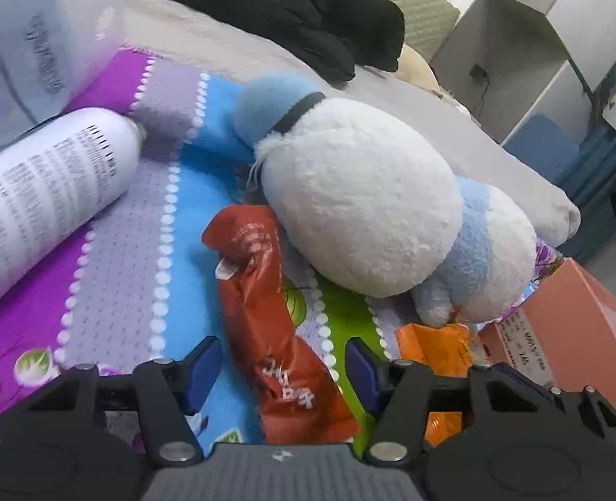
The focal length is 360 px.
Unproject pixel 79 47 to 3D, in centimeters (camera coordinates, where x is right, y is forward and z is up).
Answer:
(-11.3, 13.2, 10.5)

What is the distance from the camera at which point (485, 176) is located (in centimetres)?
51.5

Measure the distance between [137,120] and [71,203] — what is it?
8.6cm

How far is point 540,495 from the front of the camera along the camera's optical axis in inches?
1.59

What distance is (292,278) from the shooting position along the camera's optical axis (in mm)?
222

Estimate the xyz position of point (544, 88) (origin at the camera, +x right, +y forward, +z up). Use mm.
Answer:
(1319, 1515, 897)

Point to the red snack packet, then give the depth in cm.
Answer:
(273, 325), 16.4 cm

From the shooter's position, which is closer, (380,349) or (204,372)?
(204,372)

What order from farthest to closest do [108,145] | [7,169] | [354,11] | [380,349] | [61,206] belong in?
[354,11]
[380,349]
[108,145]
[61,206]
[7,169]

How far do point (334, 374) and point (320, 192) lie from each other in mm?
100

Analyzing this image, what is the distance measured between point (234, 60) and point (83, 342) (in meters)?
0.286

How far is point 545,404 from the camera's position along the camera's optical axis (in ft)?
0.234

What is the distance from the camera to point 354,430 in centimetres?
16.4

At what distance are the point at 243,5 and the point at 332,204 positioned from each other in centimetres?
37.1

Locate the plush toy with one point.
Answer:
[361,200]

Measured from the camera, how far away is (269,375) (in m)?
0.151

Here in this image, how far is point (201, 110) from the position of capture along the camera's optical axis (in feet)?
0.749

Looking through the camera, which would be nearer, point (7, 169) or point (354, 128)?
point (7, 169)

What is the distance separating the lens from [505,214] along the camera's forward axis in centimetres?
24.5
